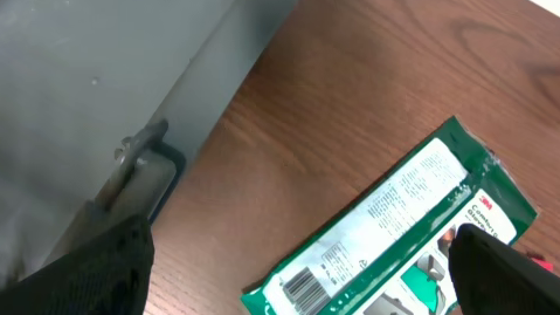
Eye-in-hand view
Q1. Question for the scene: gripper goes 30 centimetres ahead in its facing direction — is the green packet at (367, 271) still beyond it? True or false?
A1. False

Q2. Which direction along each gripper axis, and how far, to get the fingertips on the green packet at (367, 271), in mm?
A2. right by 67, down by 221, forward by 182

